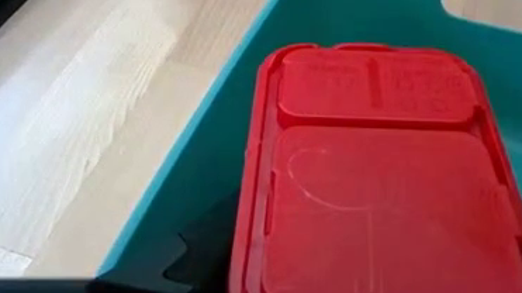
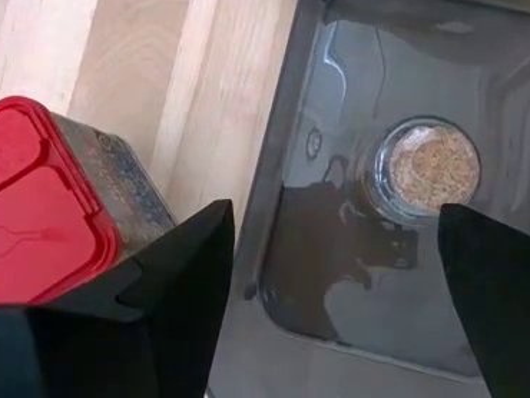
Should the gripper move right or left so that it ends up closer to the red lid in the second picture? left
